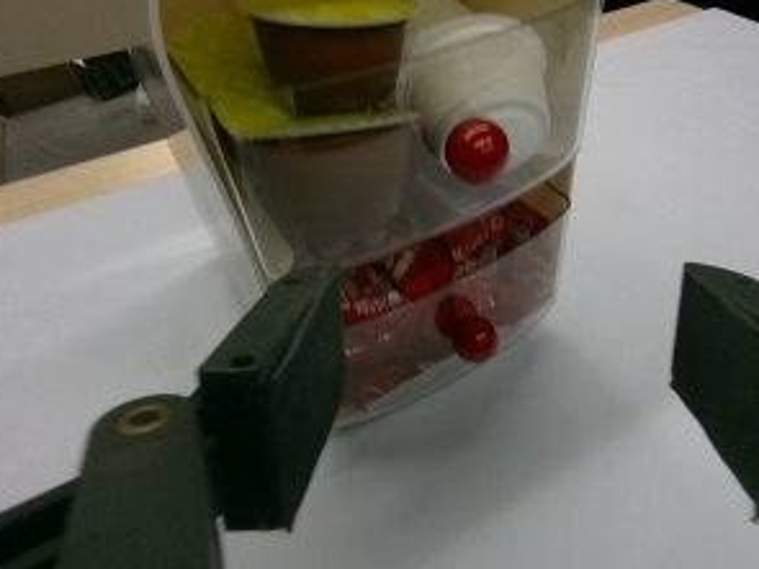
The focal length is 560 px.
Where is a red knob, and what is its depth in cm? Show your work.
Location: (479, 145)
Edges: (446, 150), (508, 150)
Size in pixels = 508 - 446 = 62 px
Physical size ~ 1.6 cm
Distance = focal length * physical size / size in pixels = 560 * 1.6 / 62 = 14.5 cm
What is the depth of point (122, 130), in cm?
168.6
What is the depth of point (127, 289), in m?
0.306
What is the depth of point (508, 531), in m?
0.210
